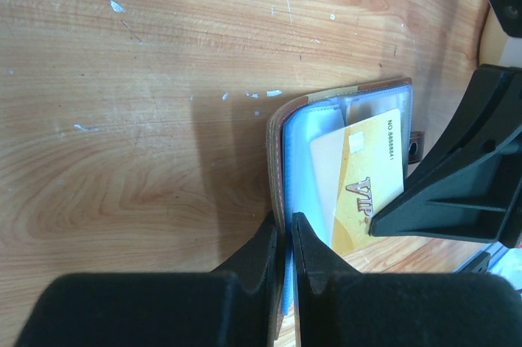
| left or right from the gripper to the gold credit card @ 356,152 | Right. |
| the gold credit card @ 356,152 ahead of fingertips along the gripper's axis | 4.4 centimeters. |
